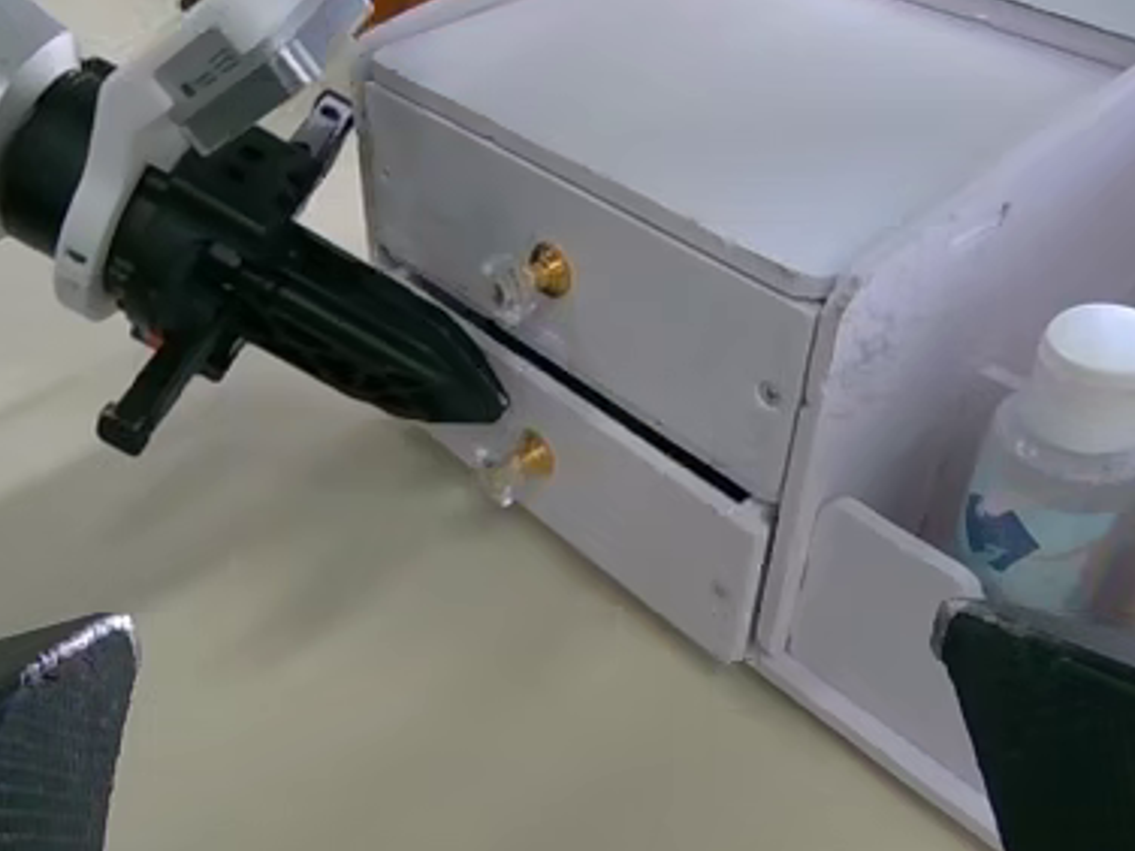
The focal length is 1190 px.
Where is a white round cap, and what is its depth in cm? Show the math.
Position in the image: (1109, 354)
Edge pixels: (1070, 451), (1126, 308)
Apparent span = √((1126 - 1070)² + (451 - 308)²) = 154 px
Real span ≈ 3.0 cm
Depth = focal length · real span / apparent span = 1190 · 3.0 / 154 = 23.2 cm
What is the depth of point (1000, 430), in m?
0.236
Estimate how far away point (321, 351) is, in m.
0.303
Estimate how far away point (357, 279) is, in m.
0.303
